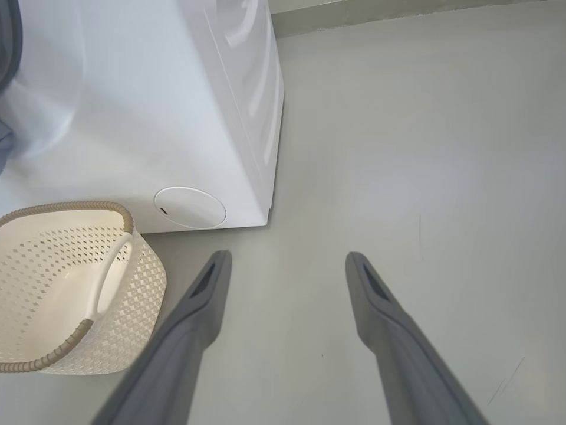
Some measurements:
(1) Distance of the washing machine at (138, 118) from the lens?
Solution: ~0.310 m
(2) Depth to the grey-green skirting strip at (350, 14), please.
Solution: ~0.817 m
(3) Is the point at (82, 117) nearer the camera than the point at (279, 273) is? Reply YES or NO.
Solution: YES
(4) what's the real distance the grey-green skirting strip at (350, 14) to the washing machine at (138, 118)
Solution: ~0.774 m
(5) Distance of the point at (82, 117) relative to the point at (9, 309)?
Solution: ~0.376 m
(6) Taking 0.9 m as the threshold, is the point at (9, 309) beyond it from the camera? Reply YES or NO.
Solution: NO
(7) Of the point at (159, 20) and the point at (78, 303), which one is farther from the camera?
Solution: the point at (78, 303)
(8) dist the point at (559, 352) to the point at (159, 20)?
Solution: ~0.521 m
